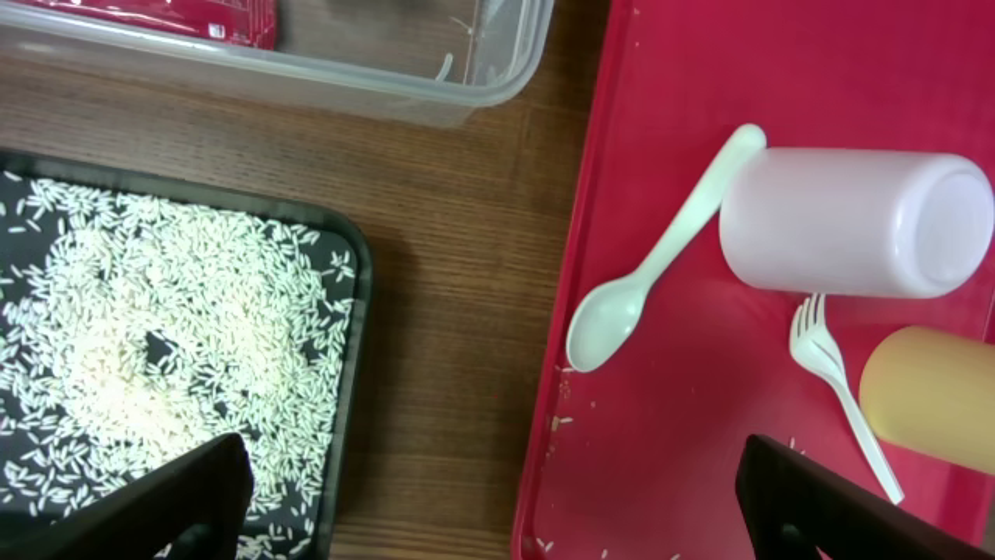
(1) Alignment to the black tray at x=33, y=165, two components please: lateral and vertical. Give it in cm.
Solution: The move is 19.6 centimetres left and 2.3 centimetres up.
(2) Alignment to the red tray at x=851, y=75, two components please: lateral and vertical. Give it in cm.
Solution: The move is 19.9 centimetres right and 5.3 centimetres up.
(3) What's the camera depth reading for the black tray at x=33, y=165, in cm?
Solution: 21.1 centimetres.
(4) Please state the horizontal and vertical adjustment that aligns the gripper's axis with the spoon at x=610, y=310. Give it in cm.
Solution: The alignment correction needed for the spoon at x=610, y=310 in the gripper frame is 5.8 centimetres right and 5.6 centimetres down.
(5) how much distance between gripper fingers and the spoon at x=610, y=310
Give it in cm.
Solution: Approximately 17.6 centimetres.
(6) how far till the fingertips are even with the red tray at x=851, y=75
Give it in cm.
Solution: About 23.4 centimetres, forward only.
